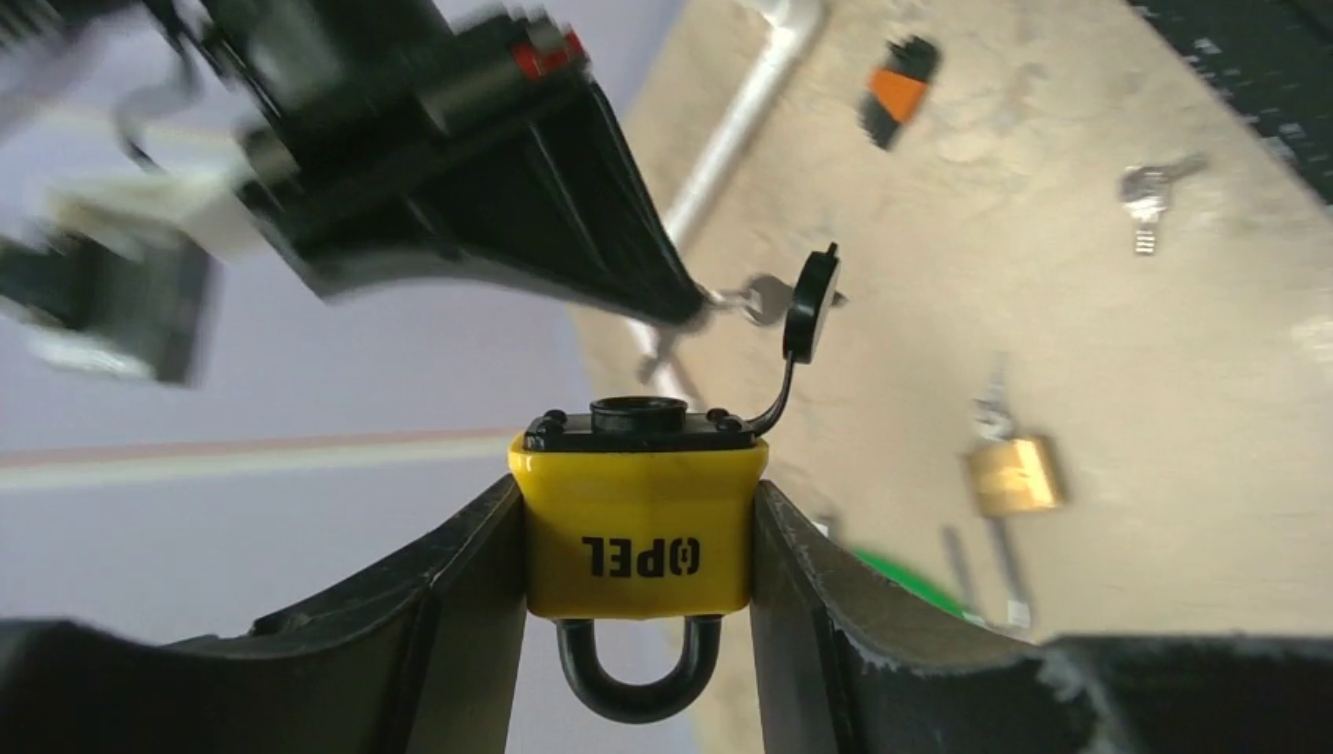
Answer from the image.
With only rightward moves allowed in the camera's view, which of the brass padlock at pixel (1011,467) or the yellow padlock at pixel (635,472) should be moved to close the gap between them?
the yellow padlock

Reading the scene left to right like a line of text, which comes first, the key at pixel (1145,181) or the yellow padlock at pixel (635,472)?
the yellow padlock

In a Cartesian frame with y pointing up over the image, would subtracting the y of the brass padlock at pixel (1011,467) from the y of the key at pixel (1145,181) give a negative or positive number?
positive

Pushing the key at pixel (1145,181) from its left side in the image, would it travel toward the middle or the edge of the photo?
the edge

